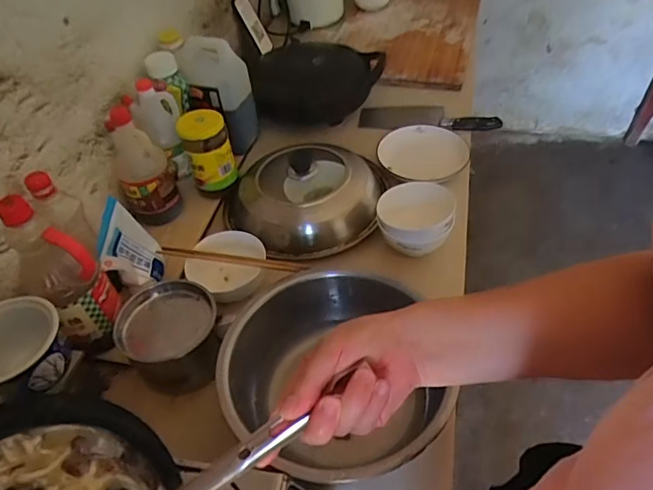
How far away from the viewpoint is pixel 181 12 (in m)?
1.092

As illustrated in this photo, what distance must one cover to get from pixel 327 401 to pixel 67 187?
63.2 cm

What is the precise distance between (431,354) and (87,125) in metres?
0.694

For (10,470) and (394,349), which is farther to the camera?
(10,470)

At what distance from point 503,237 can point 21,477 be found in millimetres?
1664

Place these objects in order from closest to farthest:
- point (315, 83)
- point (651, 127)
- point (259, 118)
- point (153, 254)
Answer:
point (153, 254) < point (259, 118) < point (315, 83) < point (651, 127)

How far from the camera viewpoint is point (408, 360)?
370mm

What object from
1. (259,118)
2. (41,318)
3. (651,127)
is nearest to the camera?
(41,318)

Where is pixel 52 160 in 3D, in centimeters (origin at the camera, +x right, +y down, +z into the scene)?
(-40.4, -12.5, 74.8)

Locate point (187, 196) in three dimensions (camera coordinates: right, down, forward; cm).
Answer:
(-27.0, -9.5, 98.1)

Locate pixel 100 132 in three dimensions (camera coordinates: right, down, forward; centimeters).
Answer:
(-37.9, -18.8, 84.7)

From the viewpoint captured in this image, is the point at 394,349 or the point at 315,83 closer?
the point at 394,349

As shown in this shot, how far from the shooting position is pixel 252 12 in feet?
4.488

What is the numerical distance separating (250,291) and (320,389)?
449mm

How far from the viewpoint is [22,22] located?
678mm

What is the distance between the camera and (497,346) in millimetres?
370

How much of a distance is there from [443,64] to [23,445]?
114.6 centimetres

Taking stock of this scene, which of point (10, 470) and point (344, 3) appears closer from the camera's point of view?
point (10, 470)

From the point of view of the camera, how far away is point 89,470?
0.457 metres

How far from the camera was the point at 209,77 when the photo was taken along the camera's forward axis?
976 millimetres

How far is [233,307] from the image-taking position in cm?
79.8

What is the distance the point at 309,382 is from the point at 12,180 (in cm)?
56.0

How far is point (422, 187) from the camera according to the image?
2.762 feet
